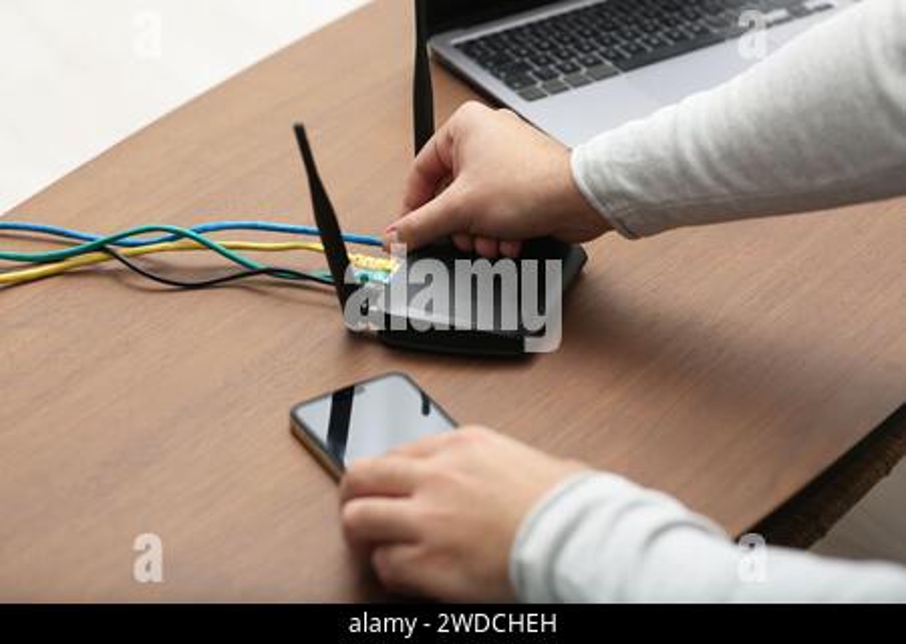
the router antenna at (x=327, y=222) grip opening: 11 millimetres.
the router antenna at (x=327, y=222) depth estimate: 1056 millimetres.
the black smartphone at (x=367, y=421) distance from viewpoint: 1024 millimetres.
